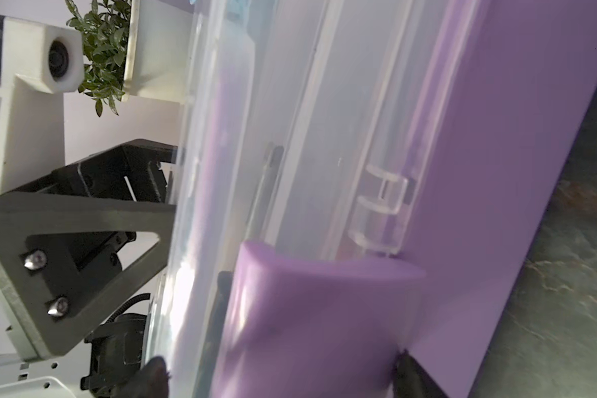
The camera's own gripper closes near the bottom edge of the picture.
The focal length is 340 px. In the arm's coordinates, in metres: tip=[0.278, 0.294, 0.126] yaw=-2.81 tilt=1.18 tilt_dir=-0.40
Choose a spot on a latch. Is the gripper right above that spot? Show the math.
Latch: pixel (316, 352)
Going straight down, the gripper lands at: (447, 349)
Gap right in the image ≈ 0.018 m (measured parallel to the ground, though from here the point appears left of the landing spot)
Gap up in the image ≈ 0.011 m
Image right, in the arm's axes = (cos(yaw), sin(yaw)) = (cos(-2.81), sin(-2.81)) = (-0.946, -0.326)
Image up, in the arm's axes = (-sin(yaw), cos(yaw)) = (0.326, -0.946)
Move = gap right × image right + gap up × image up = 0.018 × (-0.946, -0.326) + 0.011 × (0.326, -0.946) = (-0.013, -0.016) m
New position = tip + move = (0.278, 0.294) + (-0.013, -0.016) = (0.265, 0.278) m
Length of the move = √((-0.013)² + (-0.016)²) = 0.021 m
Lined up (within 0.02 m)? 0.021 ≥ 0.02, so no
